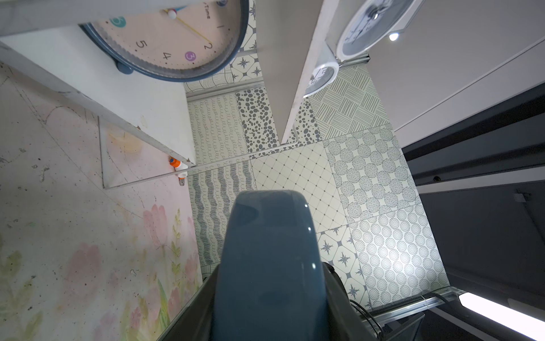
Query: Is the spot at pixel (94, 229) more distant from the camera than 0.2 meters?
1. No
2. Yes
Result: 2
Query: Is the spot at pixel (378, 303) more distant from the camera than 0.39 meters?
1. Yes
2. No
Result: 1
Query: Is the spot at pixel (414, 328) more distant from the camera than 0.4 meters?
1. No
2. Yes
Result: 2
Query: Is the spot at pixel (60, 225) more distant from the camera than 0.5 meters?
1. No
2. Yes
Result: 1
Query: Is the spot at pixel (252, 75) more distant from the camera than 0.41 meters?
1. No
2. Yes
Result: 2
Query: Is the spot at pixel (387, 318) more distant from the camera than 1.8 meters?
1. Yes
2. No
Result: 2
